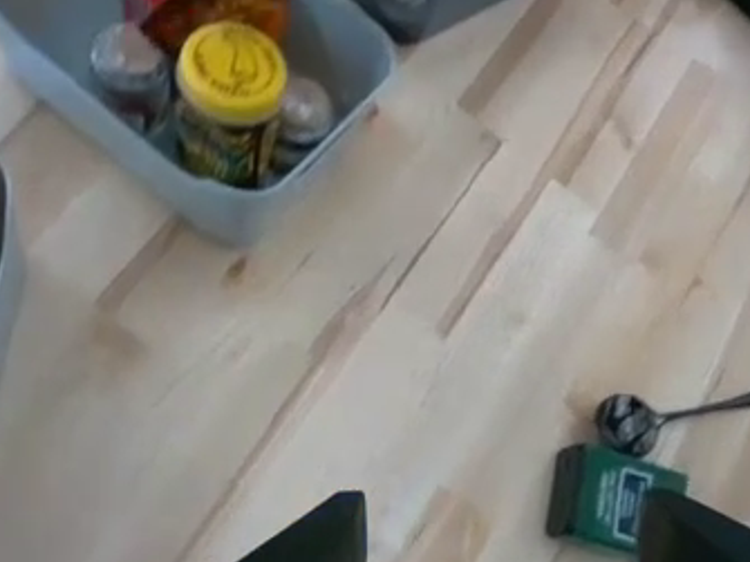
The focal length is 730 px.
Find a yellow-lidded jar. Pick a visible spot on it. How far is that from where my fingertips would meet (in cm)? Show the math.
Where the fingertips would meet: pixel (507, 518), depth ~ 11.0 cm
Yellow-lidded jar: pixel (233, 75), depth ~ 33.7 cm
Ahead = object depth - fingertip depth = 33.7 - 11.0 = 22.7 cm
Right of the fingertips ~ -10.6 cm
Down from the fingertips ~ -16.7 cm
Total distance = sqrt(ahead**2 + right**2 + down**2) = sqrt(22.7**2 + (-10.6)**2 + (-16.7)**2) = 30.1 cm
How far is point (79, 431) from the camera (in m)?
0.379
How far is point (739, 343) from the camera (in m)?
0.546
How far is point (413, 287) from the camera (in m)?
0.465
